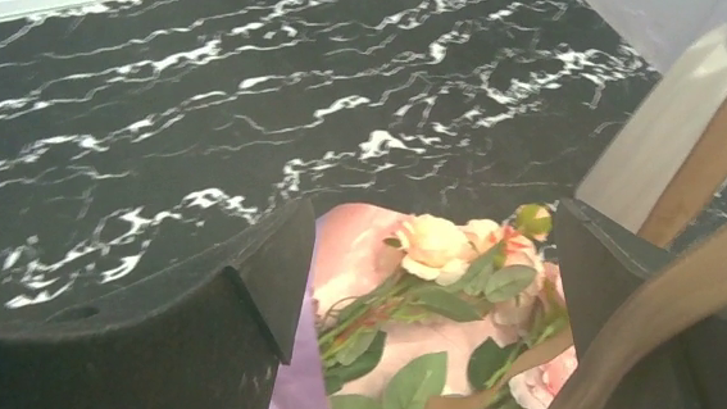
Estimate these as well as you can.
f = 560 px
Query: left or right for the vase at (622,185)
Result: Right
Query: How far past the fingertips, in the pointing direction, is the bouquet?
Result: 7.6 centimeters
Query: Would the gripper still be short of the vase at (622,185) after advancing 8.1 centimeters in the direction it points?
Result: Yes
Query: How far must I translate sideways so my jaws align with the bouquet?
Result: 0.1 centimeters right
